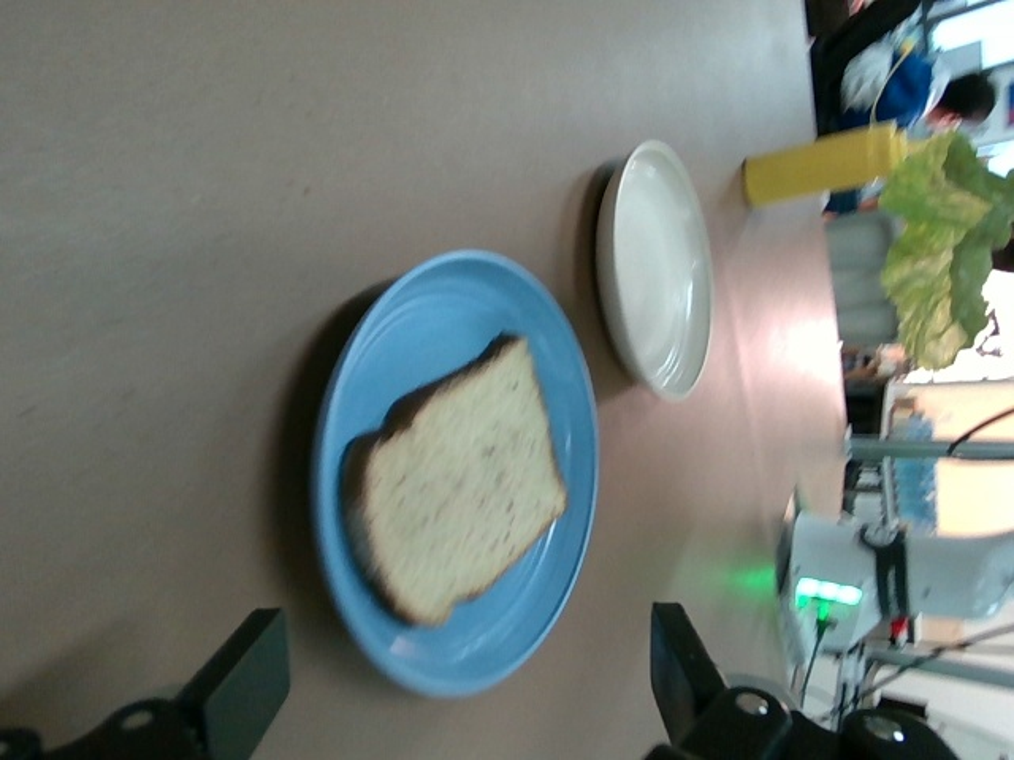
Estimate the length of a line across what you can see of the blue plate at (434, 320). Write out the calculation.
Physical size ≈ 19.5 cm
Edge pixels: (442, 696), (468, 252)
Size in the image = √((468 − 442)² + (696 − 252)²) = 445 px
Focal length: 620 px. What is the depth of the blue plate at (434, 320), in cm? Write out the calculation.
Distance from the camera = focal length × physical size ÷ size in the image = 620 × 19.5 ÷ 445 = 27.2 cm
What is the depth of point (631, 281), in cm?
48.1
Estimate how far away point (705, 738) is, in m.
0.09
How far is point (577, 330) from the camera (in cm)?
41.7
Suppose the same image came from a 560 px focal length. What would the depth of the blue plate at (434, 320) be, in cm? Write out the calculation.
Distance from the camera = focal length × physical size ÷ size in the image = 560 × 19.5 ÷ 445 = 24.5 cm
